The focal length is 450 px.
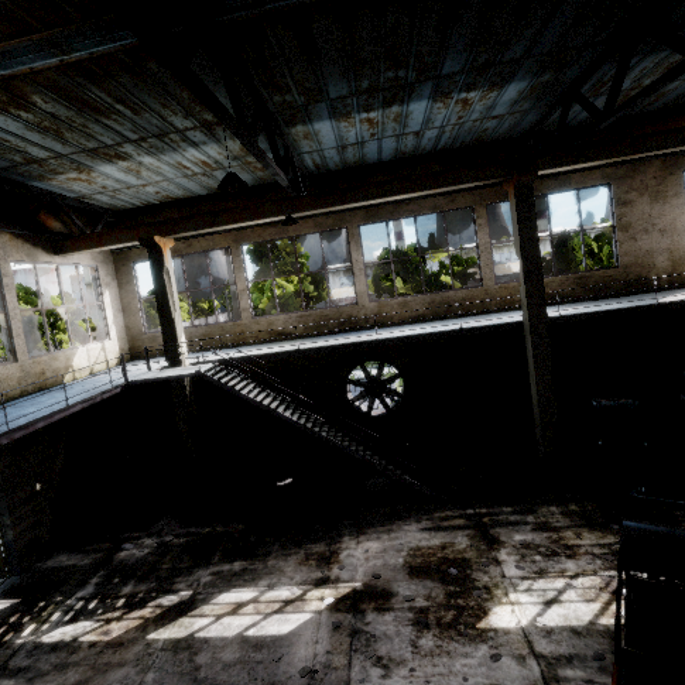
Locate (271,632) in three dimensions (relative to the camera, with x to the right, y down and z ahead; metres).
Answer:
(-1.24, 4.97, 8.01)

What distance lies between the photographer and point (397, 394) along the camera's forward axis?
15648mm

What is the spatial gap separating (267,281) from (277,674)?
26.1m

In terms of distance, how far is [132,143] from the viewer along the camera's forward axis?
32.2ft

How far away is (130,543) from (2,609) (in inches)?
110

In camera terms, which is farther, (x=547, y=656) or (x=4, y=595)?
(x=4, y=595)

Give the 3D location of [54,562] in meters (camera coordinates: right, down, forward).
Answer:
(-7.12, 5.40, 10.98)

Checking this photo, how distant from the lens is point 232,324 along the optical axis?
51.6ft

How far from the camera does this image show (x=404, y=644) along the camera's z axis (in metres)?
7.46

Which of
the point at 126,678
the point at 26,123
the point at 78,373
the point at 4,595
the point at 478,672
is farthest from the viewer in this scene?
the point at 78,373

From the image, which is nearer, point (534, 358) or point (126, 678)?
point (126, 678)

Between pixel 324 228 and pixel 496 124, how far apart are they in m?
5.91

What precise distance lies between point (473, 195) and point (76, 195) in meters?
12.3

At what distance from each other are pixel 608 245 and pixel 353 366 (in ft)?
72.3

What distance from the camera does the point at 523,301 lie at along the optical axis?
12.2 metres

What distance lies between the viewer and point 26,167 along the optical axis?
1017 centimetres

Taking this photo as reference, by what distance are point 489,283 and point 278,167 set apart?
321 inches

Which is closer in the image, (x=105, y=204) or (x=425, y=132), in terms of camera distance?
(x=425, y=132)

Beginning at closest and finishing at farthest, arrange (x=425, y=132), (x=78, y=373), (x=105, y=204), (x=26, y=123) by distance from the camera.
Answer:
(x=26, y=123) → (x=425, y=132) → (x=78, y=373) → (x=105, y=204)

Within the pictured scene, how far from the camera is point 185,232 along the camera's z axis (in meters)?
12.3

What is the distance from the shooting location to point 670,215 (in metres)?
14.3

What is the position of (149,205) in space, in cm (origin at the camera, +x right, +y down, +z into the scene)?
(-686, -488, 1532)

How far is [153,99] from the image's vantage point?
7999 mm
